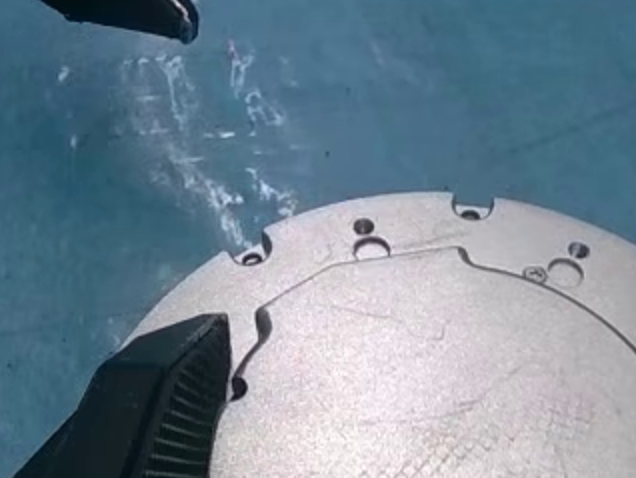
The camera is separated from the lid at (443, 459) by 8.9 cm.
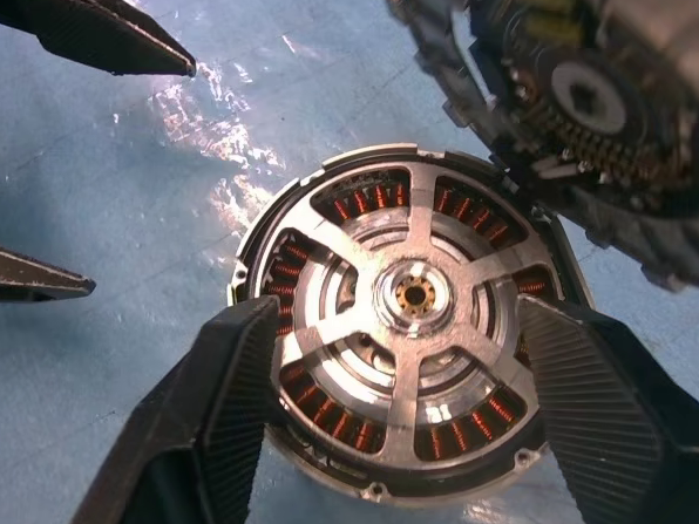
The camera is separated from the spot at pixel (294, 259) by 13.7 cm.
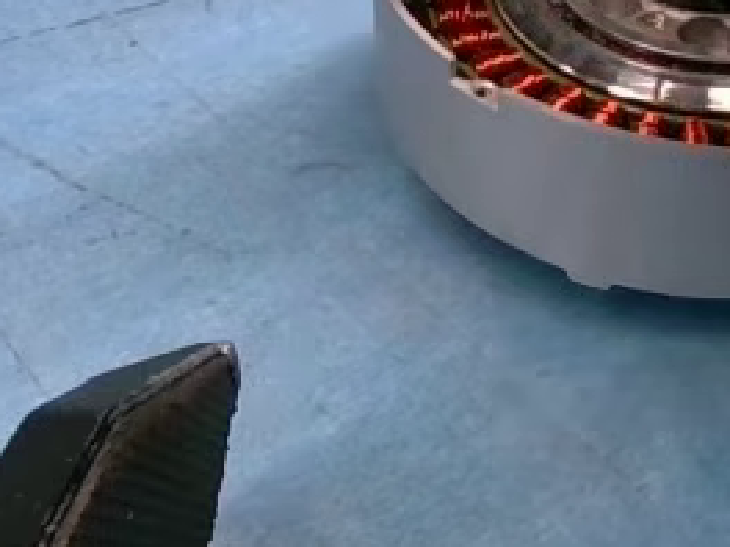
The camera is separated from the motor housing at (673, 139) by 12.8 cm.
